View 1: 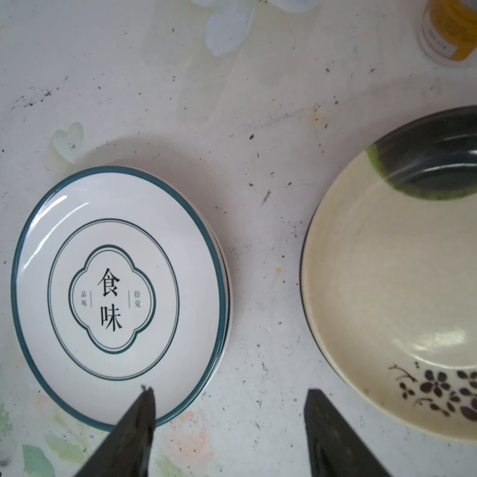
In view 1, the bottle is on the right.
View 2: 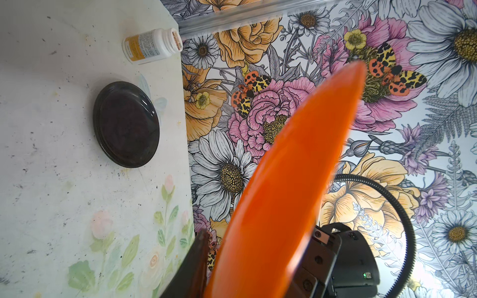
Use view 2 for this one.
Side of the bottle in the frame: left.
